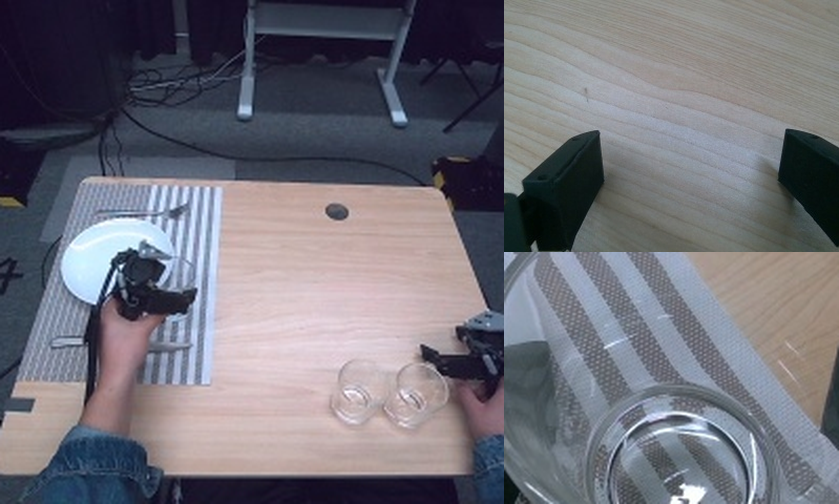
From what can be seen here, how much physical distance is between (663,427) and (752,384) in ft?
0.125

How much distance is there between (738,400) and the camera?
0.154 m

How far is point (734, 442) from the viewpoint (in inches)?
6.03

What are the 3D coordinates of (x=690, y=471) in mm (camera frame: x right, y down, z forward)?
(7, 35, 151)

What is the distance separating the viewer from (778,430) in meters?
0.142

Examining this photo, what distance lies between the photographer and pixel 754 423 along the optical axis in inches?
5.94

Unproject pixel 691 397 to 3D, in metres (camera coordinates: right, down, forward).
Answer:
(0.008, 0.008, 0.158)

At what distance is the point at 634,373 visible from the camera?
0.494 ft

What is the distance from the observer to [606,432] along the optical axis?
0.489ft

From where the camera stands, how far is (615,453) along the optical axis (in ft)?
0.493

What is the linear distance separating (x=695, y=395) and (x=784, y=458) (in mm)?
41

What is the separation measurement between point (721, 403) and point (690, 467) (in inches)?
1.09

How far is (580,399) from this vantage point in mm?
136

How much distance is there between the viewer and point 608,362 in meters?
0.142

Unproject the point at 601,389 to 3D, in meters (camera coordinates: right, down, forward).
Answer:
(-0.025, 0.004, 0.145)

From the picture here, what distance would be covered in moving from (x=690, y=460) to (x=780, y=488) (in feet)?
0.114
